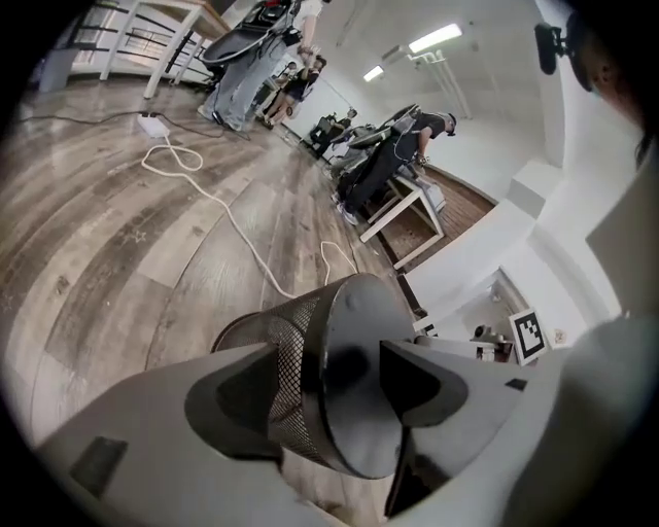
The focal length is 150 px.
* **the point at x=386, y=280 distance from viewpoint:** 134cm
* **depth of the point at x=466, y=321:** 109cm
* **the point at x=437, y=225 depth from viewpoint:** 148cm
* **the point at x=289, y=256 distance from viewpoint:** 59cm
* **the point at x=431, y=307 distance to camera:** 129cm
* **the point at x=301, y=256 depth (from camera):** 64cm
